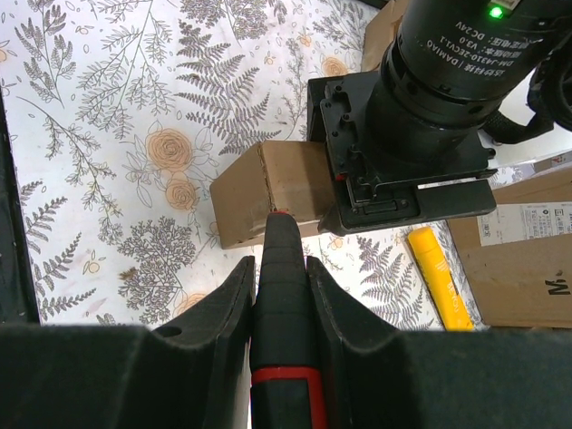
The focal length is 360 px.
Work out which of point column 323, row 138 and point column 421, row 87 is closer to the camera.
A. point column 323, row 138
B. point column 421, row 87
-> B. point column 421, row 87
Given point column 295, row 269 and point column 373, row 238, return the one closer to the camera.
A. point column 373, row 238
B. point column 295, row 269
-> B. point column 295, row 269
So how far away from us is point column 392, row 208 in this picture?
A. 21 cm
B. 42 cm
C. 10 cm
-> A. 21 cm
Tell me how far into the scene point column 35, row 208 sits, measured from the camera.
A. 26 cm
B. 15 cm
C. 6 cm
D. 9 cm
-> A. 26 cm
